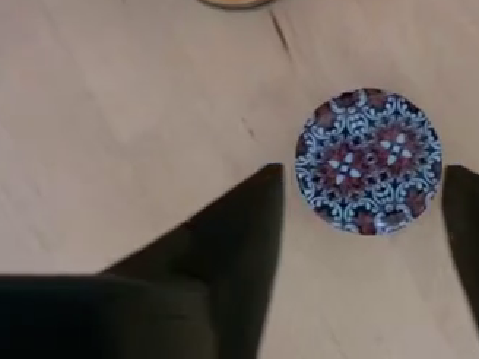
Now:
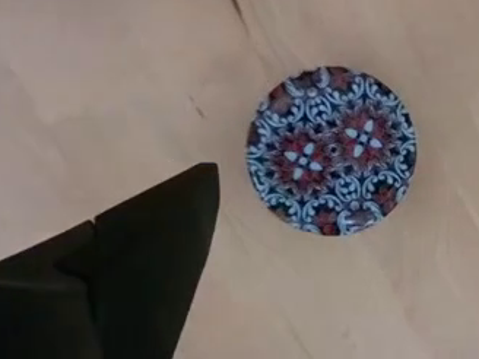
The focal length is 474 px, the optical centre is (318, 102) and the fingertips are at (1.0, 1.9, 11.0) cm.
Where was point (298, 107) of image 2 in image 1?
[340, 122]
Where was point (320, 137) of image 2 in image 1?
[359, 148]
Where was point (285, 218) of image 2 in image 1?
[328, 218]
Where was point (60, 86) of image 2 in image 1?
[133, 110]
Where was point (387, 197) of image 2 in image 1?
[417, 201]
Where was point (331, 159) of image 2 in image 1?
[368, 167]
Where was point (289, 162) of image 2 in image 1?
[332, 169]
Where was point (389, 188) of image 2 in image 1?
[418, 193]
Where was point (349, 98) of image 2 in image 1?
[383, 115]
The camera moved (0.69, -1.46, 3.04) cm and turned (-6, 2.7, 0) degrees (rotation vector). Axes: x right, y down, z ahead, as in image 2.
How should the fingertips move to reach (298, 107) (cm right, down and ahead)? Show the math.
Same point in image 1: (340, 122)
Lens distortion: small
Corrected for the turn = (340, 122) rotated by (6, -2.7, 0) degrees = (318, 72)
Disparity in y = 72 - 107 = -35 px
Pixels from centre = 72 - 102 = -30 px
Depth = (focal length · move down - pixels from centre · move ahead) / disparity = (474 · (-1.46) - (-30) · 3.04) / (-35) = (-692.04 - (-91.2)) / (-35) = -600.84 / (-35) = 17.2 cm
Right of the camera = (x - centre x) · depth / focal length = (298 - 318) · 17.2 / 474 = -0.7 cm
Down from the camera = (y - centre y) · depth / focal length = (107 - 102) · 17.2 / 474 = 0.2 cm
From the fingertips = (right, down, depth) - fingertips = (-0.7, 0.2, 17.2) - (1.0, 1.9, 11.0) = (-1.7, -1.7, 6.2) cm
Between the fingers? no
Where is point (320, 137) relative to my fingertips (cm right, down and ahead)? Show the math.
Same point in image 1: (359, 148)
Lens distortion: small
Corrected for the turn = (359, 148) rotated by (6, -2.7, 0) degrees = (336, 98)
Disparity in y = 98 - 137 = -39 px
Pixels from centre = 98 - 102 = -4 px
Depth = (focal length · move down - pixels from centre · move ahead) / disparity = (474 · (-1.46) - (-4) · 3.04) / (-39) = (-692.04 - (-12.16)) / (-39) = -679.88 / (-39) = 17.4 cm
Right of the camera = (x - centre x) · depth / focal length = (320 - 318) · 17.4 / 474 = 0.1 cm
Down from the camera = (y - centre y) · depth / focal length = (137 - 102) · 17.4 / 474 = 1.3 cm
From the fingertips = (right, down, depth) - fingertips = (0.1, 1.3, 17.4) - (1.0, 1.9, 11.0) = (-0.9, -0.6, 6.4) cm
Between the fingers? no
